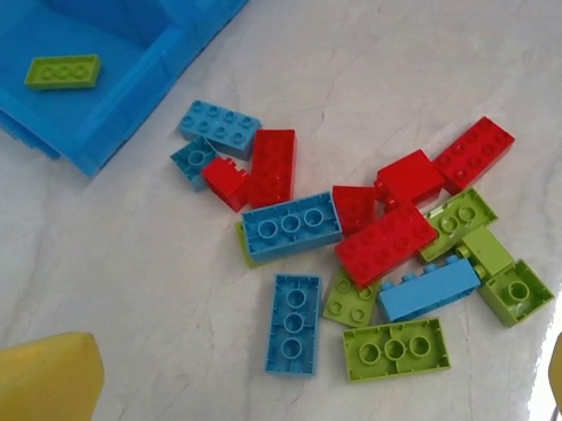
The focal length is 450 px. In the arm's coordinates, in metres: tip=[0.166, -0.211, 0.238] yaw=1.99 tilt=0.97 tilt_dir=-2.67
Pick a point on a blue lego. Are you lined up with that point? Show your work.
Blue lego: pixel (408, 299)
Spot straight below the gripper: (347, 412)
Error right in the image ≈ 0.041 m
Error up in the image ≈ 0.063 m
Image right, in the arm's axes = (cos(yaw), sin(yaw)) = (cos(1.99), sin(1.99)) = (-0.407, 0.913)
Image up, in the arm's axes = (-sin(yaw), cos(yaw)) = (-0.913, -0.407)
Move = error right · image right + error up · image up = 0.041 · (-0.407, 0.913) + 0.063 · (-0.913, -0.407) = (-0.074, 0.012) m
Target = tip + move = (0.166, -0.211) + (-0.074, 0.012) = (0.092, -0.199) m
Length of the move = √((-0.074)² + 0.012²) = 0.075 m
Lined up (within 0.02 m)? 0.075 ≥ 0.02, so no
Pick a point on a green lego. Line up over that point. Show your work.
Green lego: pixel (382, 351)
Spot straight below the gripper: (347, 412)
Error right in the image ≈ 0.023 m
Error up in the image ≈ 0.035 m
Image right, in the arm's axes = (cos(yaw), sin(yaw)) = (cos(1.99), sin(1.99)) = (-0.407, 0.913)
Image up, in the arm's axes = (-sin(yaw), cos(yaw)) = (-0.913, -0.407)
Move = error right · image right + error up · image up = 0.023 · (-0.407, 0.913) + 0.035 · (-0.913, -0.407) = (-0.041, 0.007) m
Target = tip + move = (0.166, -0.211) + (-0.041, 0.007) = (0.125, -0.204) m
Length of the move = √((-0.041)² + 0.007²) = 0.042 m
Lined up before moving (within 0.02 m)? 0.042 ≥ 0.02, so no
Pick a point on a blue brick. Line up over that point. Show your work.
Blue brick: pixel (294, 327)
Spot straight below the gripper: (347, 412)
Error right in the image ≈ -0.034 m
Error up in the image ≈ 0.050 m
Image right, in the arm's axes = (cos(yaw), sin(yaw)) = (cos(1.99), sin(1.99)) = (-0.407, 0.913)
Image up, in the arm's axes = (-sin(yaw), cos(yaw)) = (-0.913, -0.407)
Move = error right · image right + error up · image up = -0.034 · (-0.407, 0.913) + 0.050 · (-0.913, -0.407) = (-0.032, -0.051) m
Target = tip + move = (0.166, -0.211) + (-0.032, -0.051) = (0.134, -0.262) m
Length of the move = √((-0.032)² + (-0.051)²) = 0.060 m
Lined up before moving (within 0.02 m)? 0.060 ≥ 0.02, so no
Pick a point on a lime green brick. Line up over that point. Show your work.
Lime green brick: pixel (51, 72)
Spot straight below the gripper: (347, 412)
Error right in the image ≈ -0.264 m
Error up in the image ≈ 0.281 m
Image right, in the arm's axes = (cos(yaw), sin(yaw)) = (cos(1.99), sin(1.99)) = (-0.407, 0.913)
Image up, in the arm's axes = (-sin(yaw), cos(yaw)) = (-0.913, -0.407)
Move = error right · image right + error up · image up = -0.264 · (-0.407, 0.913) + 0.281 · (-0.913, -0.407) = (-0.149, -0.355) m
Target = tip + move = (0.166, -0.211) + (-0.149, -0.355) = (0.017, -0.566) m
Length of the move = √((-0.149)² + (-0.355)²) = 0.385 m
Lined up before moving (within 0.02 m)? 0.385 ≥ 0.02, so no
